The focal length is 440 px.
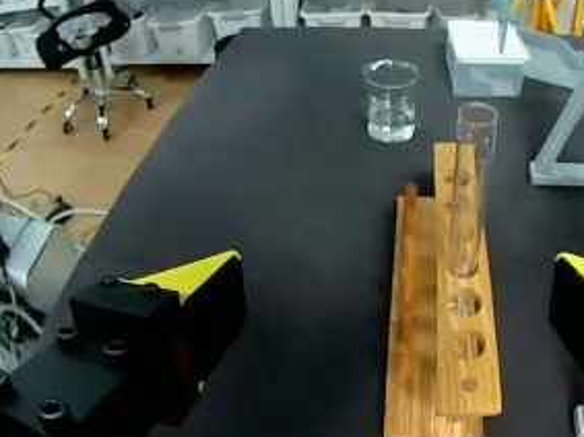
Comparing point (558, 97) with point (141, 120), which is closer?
point (558, 97)

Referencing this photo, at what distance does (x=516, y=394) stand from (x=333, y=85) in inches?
19.19

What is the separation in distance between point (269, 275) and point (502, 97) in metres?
0.406

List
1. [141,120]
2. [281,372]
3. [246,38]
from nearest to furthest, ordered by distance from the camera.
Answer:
1. [281,372]
2. [246,38]
3. [141,120]

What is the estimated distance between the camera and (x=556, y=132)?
385 millimetres

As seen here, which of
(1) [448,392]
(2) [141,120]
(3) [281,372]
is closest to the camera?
(1) [448,392]

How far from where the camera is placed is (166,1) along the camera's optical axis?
2.236 m

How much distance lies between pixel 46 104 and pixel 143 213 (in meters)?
2.358

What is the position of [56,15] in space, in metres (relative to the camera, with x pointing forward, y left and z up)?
(2.120, 1.471, 1.044)

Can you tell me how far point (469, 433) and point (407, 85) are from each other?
1.165ft

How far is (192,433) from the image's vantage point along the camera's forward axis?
1.007 feet

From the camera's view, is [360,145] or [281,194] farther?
[360,145]

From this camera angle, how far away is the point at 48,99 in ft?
7.696

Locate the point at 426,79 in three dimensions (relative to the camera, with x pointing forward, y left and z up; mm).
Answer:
(599, -197, 205)

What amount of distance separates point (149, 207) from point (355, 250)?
23.9 centimetres

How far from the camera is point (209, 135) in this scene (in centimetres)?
56.7

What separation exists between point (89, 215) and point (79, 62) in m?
1.327

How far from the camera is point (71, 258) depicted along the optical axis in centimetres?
117.1

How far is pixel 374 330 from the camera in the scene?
1.143 feet

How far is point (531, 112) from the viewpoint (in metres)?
0.508

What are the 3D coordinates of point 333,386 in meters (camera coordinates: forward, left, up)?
(0.321, -0.025, -0.131)

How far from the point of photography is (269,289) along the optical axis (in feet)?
1.291

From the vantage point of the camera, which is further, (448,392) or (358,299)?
(358,299)
